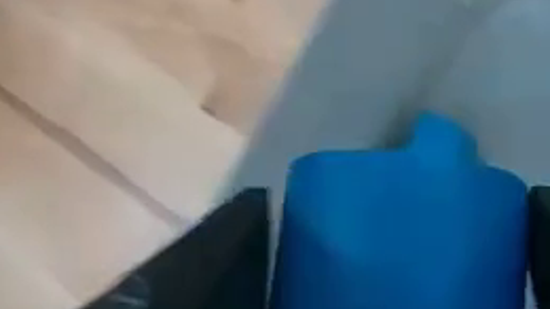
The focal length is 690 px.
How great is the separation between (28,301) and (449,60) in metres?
0.193

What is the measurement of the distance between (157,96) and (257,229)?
20.2 cm

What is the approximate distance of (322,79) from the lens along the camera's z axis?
17.2cm

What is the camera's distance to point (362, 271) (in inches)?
3.36

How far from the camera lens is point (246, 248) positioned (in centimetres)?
8.4

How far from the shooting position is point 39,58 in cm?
31.8

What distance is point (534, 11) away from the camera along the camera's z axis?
215mm

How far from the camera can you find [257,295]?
0.089m

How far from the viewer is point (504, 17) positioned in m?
0.219

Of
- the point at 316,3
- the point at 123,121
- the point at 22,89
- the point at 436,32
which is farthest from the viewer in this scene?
the point at 22,89

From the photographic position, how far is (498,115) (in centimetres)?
21.6

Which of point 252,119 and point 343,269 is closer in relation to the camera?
point 343,269

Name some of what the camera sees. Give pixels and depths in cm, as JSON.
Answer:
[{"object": "blue block", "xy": [405, 265], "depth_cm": 8.5}]

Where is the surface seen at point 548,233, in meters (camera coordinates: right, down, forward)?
(0.038, 0.011, 0.092)

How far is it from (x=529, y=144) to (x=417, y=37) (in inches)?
2.01

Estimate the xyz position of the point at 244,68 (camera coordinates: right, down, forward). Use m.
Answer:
(-0.011, -0.034, 0.268)

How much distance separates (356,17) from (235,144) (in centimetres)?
10.3

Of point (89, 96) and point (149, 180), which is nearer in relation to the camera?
point (149, 180)
